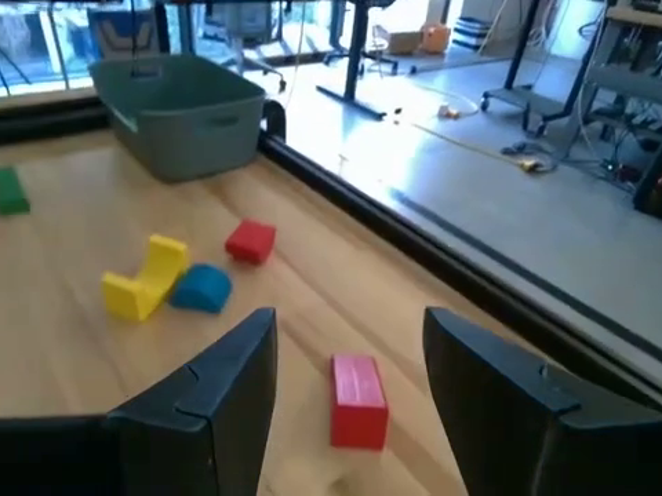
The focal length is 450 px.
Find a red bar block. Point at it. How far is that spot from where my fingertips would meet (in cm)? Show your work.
Where the fingertips would meet: pixel (357, 325), depth ≈ 10.9 cm
Red bar block: pixel (356, 400), depth ≈ 24.7 cm
Ahead = object depth - fingertip depth = 24.7 - 10.9 = 13.8 cm
Right of the fingertips ≈ 1.3 cm
Down from the fingertips ≈ 6.5 cm
Distance = √(ahead² + right² + down²) = √(13.8² + 1.3² + 6.5²) = 15.3 cm
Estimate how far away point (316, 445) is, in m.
0.246
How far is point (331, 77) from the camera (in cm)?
365.8
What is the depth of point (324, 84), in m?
3.493
